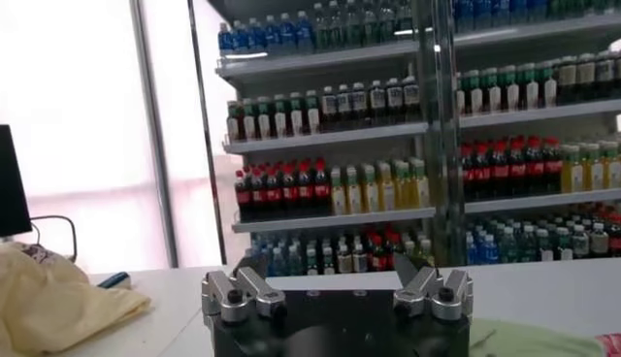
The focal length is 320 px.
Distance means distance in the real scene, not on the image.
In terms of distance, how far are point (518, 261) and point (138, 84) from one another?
2.333 metres

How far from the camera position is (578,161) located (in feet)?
4.333

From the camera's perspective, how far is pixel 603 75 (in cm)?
130.4

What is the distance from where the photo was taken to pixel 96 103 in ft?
6.787

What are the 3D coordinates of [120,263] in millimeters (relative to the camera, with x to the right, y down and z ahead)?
(-1313, 550, 2197)

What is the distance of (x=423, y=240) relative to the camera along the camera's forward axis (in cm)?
142.0

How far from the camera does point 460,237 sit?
1266 mm

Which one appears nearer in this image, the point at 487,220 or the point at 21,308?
the point at 21,308

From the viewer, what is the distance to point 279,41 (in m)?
1.402

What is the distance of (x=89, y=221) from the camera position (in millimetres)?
2169

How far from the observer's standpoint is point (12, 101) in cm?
206.3

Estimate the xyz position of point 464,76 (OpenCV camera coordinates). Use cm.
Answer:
(66.8, -46.7, 138.3)

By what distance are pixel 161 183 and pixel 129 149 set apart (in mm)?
306

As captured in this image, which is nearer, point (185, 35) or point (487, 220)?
point (487, 220)

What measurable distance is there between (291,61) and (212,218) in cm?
123.2

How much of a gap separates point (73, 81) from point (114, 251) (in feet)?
3.786

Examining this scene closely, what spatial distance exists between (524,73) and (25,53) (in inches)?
110.95

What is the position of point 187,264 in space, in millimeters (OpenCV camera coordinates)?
(-856, 561, 2221)

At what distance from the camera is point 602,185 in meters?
1.314

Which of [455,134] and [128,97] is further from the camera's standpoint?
[128,97]

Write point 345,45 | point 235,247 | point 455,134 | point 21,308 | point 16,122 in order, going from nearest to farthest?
1. point 21,308
2. point 455,134
3. point 345,45
4. point 235,247
5. point 16,122

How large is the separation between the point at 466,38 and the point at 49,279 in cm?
159.6

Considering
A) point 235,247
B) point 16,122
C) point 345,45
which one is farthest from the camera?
point 16,122
